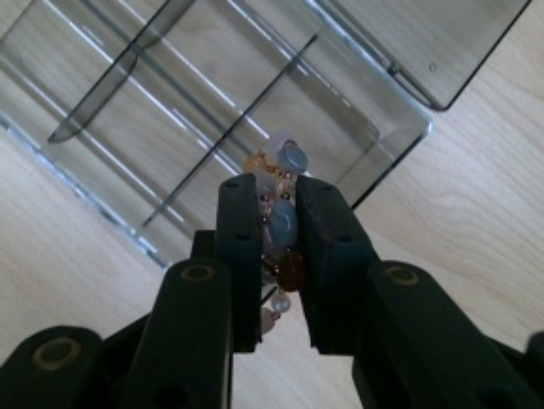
depth from camera for the box near <240, 74>
Answer 'None' if you can't see it.
=> 20.5 centimetres
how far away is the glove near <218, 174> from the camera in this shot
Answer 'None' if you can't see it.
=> None
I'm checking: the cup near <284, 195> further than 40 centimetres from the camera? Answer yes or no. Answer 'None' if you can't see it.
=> None
